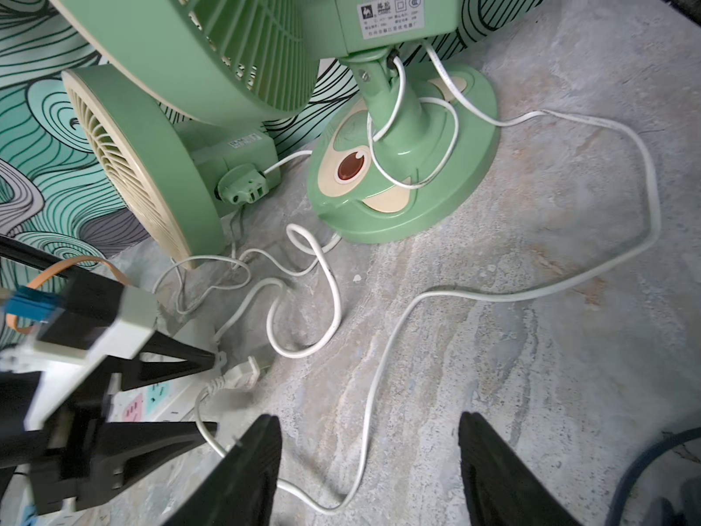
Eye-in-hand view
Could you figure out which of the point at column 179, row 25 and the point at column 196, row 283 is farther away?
the point at column 196, row 283
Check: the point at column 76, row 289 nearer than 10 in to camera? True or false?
true
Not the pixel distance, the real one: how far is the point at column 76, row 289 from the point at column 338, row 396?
8 in
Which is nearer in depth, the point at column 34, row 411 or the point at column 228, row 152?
the point at column 34, row 411
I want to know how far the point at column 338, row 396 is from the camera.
10 in
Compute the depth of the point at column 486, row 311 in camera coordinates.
9 in
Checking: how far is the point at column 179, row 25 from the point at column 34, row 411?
9 in
